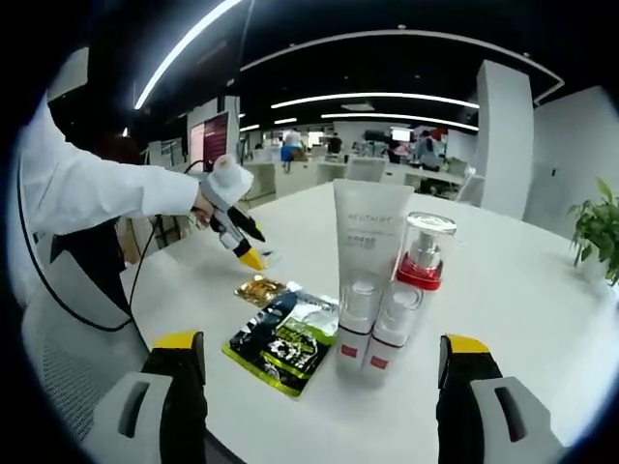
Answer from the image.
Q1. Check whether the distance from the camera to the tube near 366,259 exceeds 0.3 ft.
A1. yes

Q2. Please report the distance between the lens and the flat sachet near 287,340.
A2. about 0.7 ft

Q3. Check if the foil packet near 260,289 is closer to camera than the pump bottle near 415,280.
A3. no

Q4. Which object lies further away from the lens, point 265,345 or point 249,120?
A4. point 249,120

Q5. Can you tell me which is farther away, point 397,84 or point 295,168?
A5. point 397,84

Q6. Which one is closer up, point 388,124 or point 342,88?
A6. point 342,88

